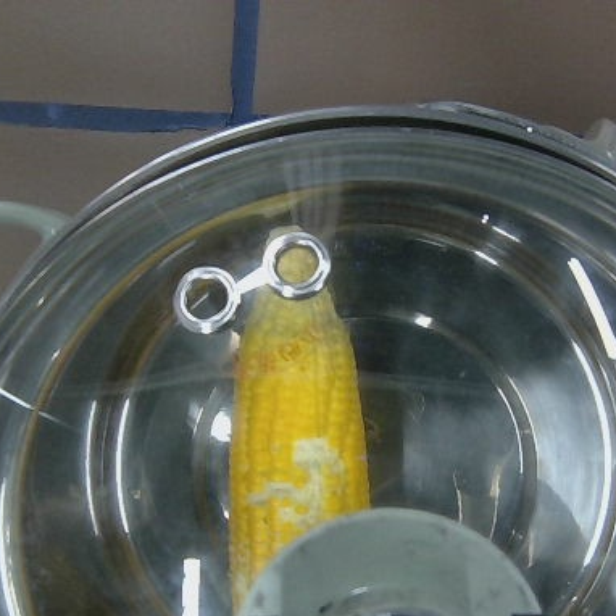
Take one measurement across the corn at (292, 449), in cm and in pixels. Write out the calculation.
Physical size ~ 4.4 cm
Endpoints: (231, 449), (365, 449)
Size in the image = 365 - 231 = 134 px
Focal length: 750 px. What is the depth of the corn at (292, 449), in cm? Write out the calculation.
Distance = focal length * physical size / size in the image = 750 * 4.4 / 134 = 24.6 cm
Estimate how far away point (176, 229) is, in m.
0.19
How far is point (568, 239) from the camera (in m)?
0.20
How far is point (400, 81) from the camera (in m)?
0.31
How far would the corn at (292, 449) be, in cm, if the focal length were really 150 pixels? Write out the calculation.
Distance = focal length * physical size / size in the image = 150 * 4.4 / 134 = 4.9 cm
